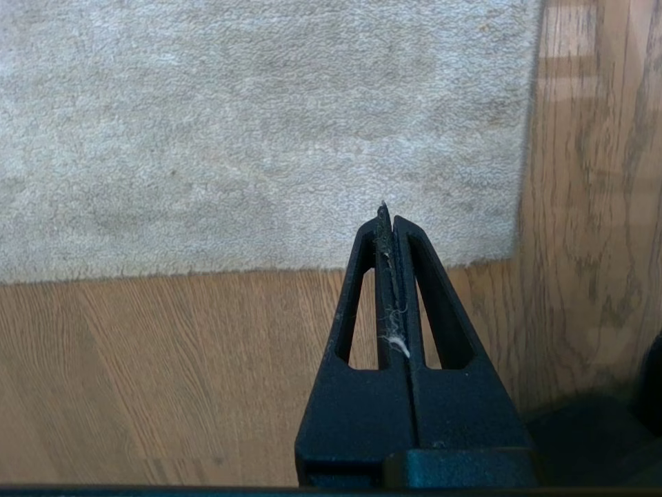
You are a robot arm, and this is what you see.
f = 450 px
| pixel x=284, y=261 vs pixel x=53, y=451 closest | pixel x=284, y=261 |
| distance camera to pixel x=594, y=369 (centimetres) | 51.1 |
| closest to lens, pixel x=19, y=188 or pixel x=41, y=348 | pixel x=19, y=188 |
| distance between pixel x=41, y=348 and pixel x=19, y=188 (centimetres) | 21.2 |
